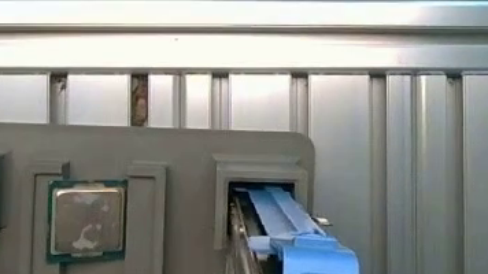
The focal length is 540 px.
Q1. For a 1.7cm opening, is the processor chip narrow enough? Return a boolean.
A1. false

